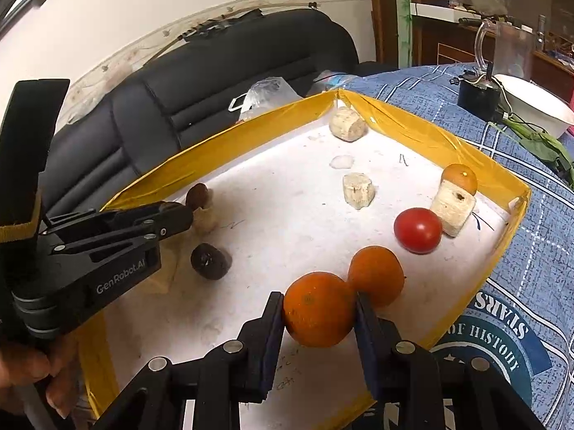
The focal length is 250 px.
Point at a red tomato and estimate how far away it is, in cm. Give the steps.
Position in the image: (417, 231)
Edges: (418, 207), (418, 254)
Size in pixels = 254 - 207 = 47 px
True size ≈ 3.0 cm
Distance from the camera = focal length × true size / size in pixels = 250 × 3.0 / 47 = 16.0 cm
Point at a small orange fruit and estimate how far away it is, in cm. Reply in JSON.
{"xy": [460, 177], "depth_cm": 16.8}
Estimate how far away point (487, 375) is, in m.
0.056
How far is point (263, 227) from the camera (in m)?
0.190
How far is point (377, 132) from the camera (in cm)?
24.7
